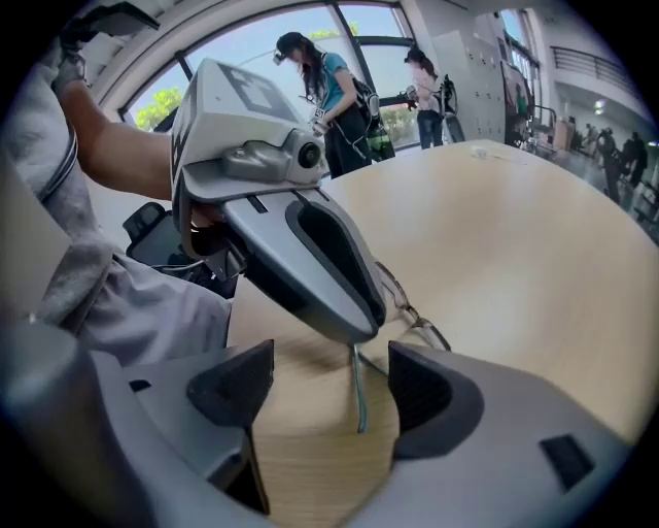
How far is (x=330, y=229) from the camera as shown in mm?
133

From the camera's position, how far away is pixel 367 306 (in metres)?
0.11

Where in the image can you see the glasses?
[414, 317]

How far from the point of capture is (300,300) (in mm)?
97

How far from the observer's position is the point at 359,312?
106 millimetres

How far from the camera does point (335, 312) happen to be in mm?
97
